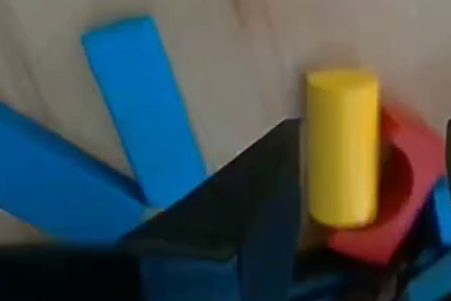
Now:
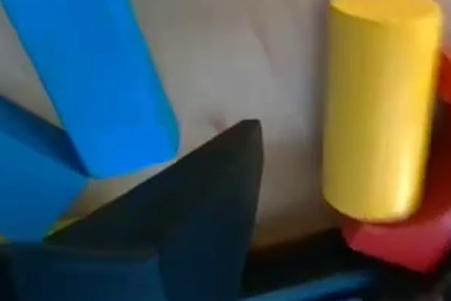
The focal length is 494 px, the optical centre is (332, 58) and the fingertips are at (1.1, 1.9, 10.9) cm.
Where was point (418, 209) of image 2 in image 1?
[375, 218]
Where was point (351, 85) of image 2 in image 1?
[324, 133]
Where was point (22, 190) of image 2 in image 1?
[106, 219]
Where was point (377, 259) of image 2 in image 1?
[350, 257]
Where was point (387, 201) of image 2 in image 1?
[354, 212]
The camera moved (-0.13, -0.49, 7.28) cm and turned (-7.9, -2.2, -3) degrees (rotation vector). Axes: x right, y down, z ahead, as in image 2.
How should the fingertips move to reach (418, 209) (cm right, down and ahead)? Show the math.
Match in image 1: (375, 218)
Lens distortion: small
With the camera's turn undone = (375, 218) rotated by (7.9, 2.2, 3) degrees = (386, 148)
Parallax in y = 148 - 209 = -61 px
Pixels from centre = 148 - 58 = 90 px
Depth = (focal length * move down - pixels from centre * move ahead) / parallax = (494 * (-0.49) - 90 * 7.28) / (-61) = (-242.06 - 655.2) / (-61) = -897.26 / (-61) = 14.7 cm
Right of the camera = (x - centre x) * depth / focal length = (418 - 332) * 14.7 / 494 = 2.6 cm
Down from the camera = (y - centre y) * depth / focal length = (209 - 58) * 14.7 / 494 = 4.5 cm
Offset = (right, down, depth) - fingertips = (2.6, 4.5, 14.7) - (1.1, 1.9, 10.9) = (1.5, 2.6, 3.8) cm
If I closed now, would that point be between the fingertips? no
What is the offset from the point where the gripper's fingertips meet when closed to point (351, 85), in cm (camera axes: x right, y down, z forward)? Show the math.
Match in image 1: (324, 133)
Lens distortion: small
With the camera's turn undone = (324, 133) rotated by (7.9, 2.2, 3) degrees = (341, 64)
Parallax in y = 64 - 85 = -21 px
Pixels from centre = 64 - 58 = 6 px
Depth = (focal length * move down - pixels from centre * move ahead) / parallax = (494 * (-0.49) - 6 * 7.28) / (-21) = (-242.06 - 43.68) / (-21) = -285.74 / (-21) = 13.6 cm
Right of the camera = (x - centre x) * depth / focal length = (351 - 332) * 13.6 / 494 = 0.5 cm
Down from the camera = (y - centre y) * depth / focal length = (85 - 58) * 13.6 / 494 = 0.7 cm
Offset = (right, down, depth) - fingertips = (0.5, 0.7, 13.6) - (1.1, 1.9, 10.9) = (-0.6, -1.2, 2.7) cm
If I closed now, would that point be between the fingertips? no
